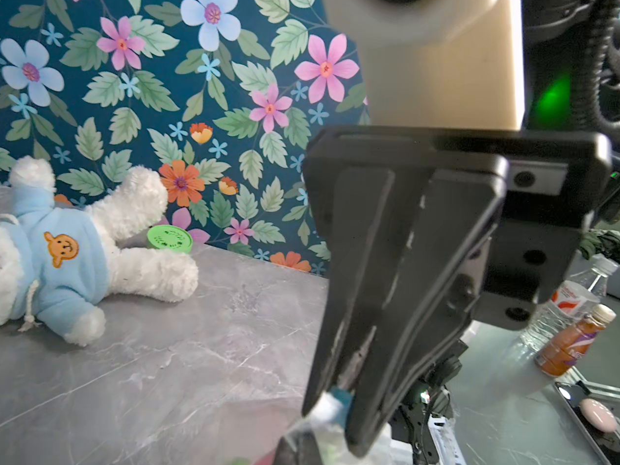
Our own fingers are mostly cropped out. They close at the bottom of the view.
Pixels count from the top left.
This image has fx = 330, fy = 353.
[request] How far in front of the end effector tip, along its axis, is the white bear?
[reply] Roughly 25.6 centimetres
[request] Looking at the image, is the white bear situated on the gripper's left or right?
[reply] Left
